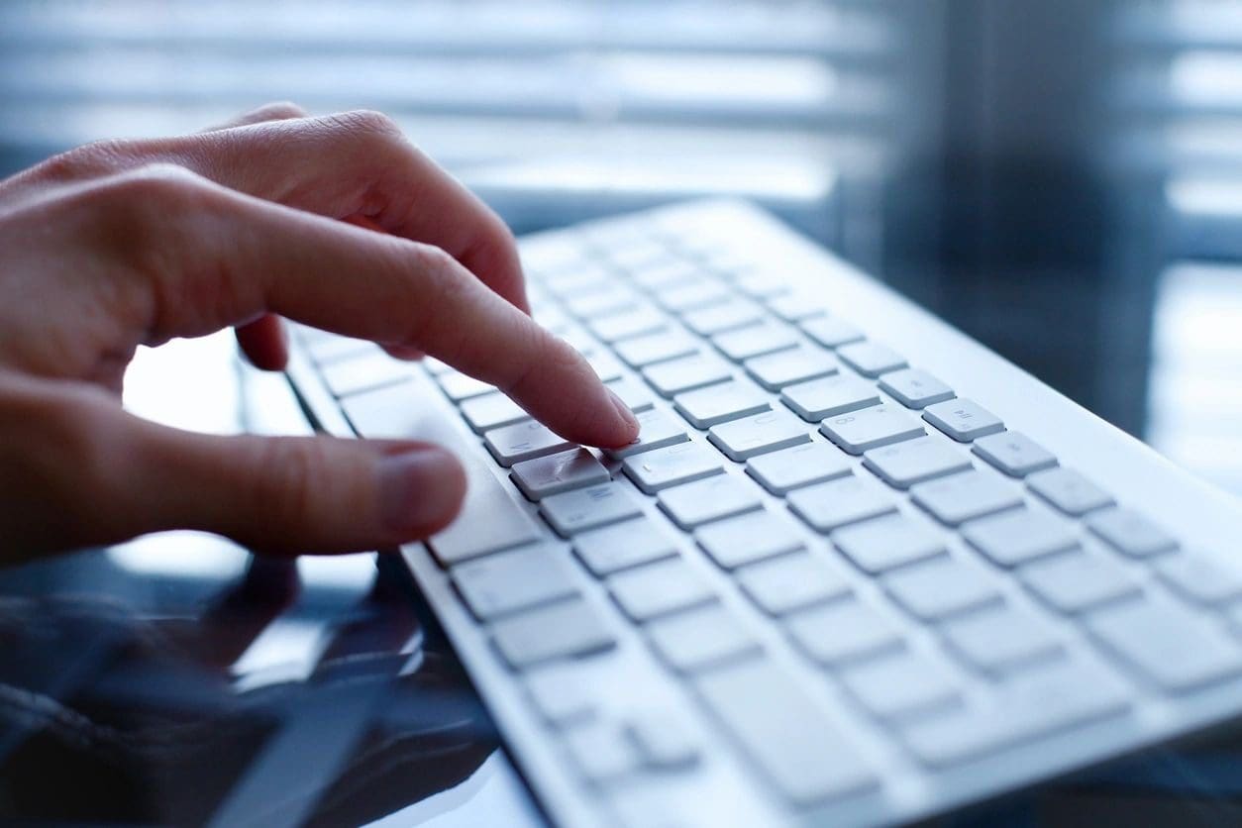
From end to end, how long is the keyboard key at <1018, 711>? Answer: 3.7 centimetres
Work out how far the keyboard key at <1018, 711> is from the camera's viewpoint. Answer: 30.1 centimetres
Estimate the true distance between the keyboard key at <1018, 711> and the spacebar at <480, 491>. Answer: 12.8 centimetres
